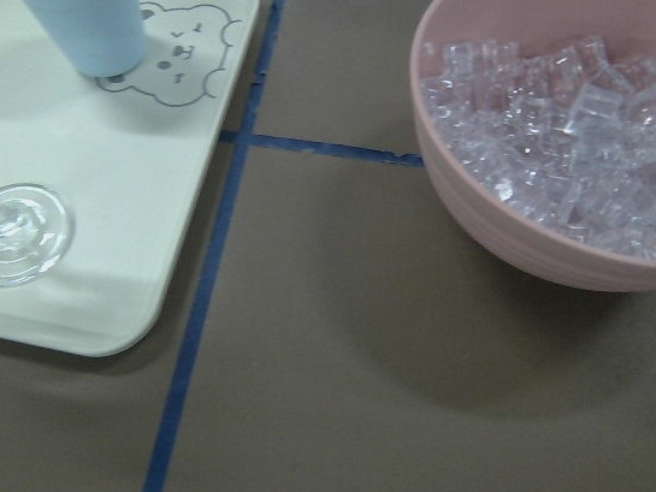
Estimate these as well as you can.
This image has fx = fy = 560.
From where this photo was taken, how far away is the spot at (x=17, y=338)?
30.1 centimetres
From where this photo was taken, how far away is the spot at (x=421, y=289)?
32.7 centimetres
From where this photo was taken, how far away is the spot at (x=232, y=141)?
37.5 centimetres
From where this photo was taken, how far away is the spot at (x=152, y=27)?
42.1 centimetres
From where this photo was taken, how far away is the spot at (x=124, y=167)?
36.0 centimetres
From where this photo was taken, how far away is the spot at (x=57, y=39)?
36.2 centimetres
